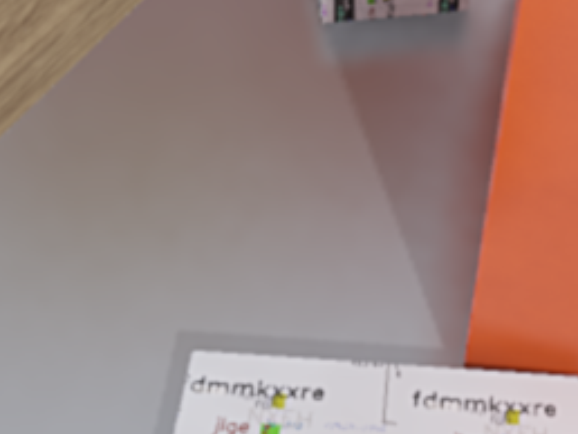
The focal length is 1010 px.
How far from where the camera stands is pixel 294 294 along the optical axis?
45.7 cm

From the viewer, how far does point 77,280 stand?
1.541 feet

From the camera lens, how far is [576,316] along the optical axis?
0.36 m

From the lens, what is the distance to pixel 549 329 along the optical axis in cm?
36.9

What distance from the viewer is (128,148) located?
51.6 centimetres
